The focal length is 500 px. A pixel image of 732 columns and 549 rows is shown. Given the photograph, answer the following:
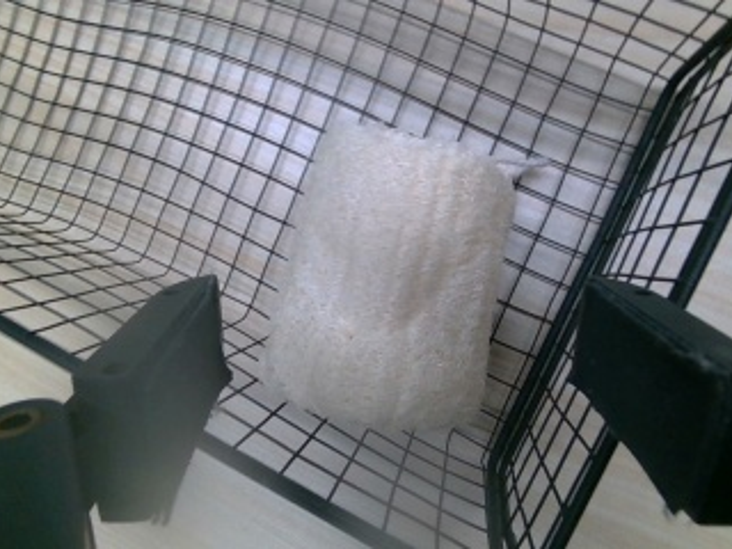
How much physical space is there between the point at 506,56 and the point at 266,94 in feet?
0.30

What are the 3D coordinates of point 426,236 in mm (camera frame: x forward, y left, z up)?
(125, -15, 9)

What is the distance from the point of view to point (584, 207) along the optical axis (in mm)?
172

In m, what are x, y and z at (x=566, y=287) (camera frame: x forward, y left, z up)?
(0.172, -0.068, -0.004)

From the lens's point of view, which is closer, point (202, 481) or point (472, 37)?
point (472, 37)

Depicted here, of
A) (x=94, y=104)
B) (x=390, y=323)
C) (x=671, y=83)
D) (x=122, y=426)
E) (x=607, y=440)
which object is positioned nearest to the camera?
(x=122, y=426)

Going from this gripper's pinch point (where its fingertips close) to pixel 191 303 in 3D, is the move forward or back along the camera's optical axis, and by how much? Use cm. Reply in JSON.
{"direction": "back", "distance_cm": 2.7}

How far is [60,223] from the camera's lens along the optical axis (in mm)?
221

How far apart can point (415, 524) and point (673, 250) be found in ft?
0.44

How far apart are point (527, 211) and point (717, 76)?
0.07 meters

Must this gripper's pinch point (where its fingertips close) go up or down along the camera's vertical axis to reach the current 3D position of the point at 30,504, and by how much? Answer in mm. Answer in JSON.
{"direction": "down", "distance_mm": 17}

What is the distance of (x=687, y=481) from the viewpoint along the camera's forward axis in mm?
69

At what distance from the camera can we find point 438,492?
183 millimetres

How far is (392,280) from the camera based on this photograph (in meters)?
0.12

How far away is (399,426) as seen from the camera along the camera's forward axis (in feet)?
0.41

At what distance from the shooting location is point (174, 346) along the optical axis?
0.247 feet

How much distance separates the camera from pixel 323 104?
0.19m

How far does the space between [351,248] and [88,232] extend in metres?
0.15

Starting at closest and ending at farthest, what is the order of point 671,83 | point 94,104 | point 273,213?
1. point 671,83
2. point 273,213
3. point 94,104

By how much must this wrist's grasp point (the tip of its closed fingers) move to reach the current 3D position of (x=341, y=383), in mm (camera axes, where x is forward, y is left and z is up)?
(9, 12, -20)

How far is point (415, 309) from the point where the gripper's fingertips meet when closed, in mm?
15

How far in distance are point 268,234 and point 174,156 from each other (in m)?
0.06

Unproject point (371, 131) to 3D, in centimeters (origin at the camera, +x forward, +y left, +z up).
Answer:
(13.2, -0.1, 3.8)

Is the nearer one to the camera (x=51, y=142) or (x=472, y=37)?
(x=472, y=37)

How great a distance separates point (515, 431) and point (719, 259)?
0.09 m

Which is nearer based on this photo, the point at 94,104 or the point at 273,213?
the point at 273,213

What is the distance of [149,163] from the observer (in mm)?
211
